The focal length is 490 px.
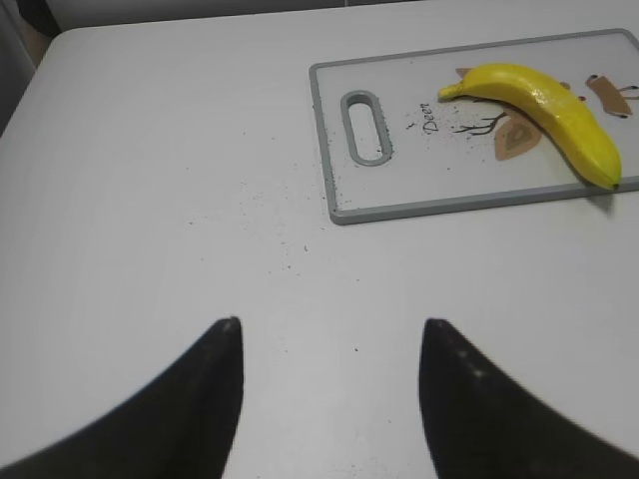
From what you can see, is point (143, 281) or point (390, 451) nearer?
point (390, 451)

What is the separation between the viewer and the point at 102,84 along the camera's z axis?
1.852ft

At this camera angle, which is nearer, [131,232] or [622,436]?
[622,436]

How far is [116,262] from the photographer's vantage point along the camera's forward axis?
411 mm

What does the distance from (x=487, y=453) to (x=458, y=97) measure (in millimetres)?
469

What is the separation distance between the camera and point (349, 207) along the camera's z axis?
42.2 centimetres

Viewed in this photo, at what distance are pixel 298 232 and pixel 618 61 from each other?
398 millimetres

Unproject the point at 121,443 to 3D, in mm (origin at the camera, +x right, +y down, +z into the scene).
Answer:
(-27, 30, 68)

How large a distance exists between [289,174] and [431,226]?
141 mm

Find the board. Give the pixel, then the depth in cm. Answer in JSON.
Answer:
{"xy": [333, 140], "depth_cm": 47.7}

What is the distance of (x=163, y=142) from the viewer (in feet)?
1.637

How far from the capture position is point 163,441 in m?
0.069

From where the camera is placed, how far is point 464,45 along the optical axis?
56.7 centimetres

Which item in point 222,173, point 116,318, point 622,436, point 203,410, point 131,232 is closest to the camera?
point 203,410

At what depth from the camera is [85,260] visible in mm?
414

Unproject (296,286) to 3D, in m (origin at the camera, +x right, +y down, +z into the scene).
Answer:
(-0.019, 0.050, 0.386)

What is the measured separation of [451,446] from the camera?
0.095 metres

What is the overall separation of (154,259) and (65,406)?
0.124 metres
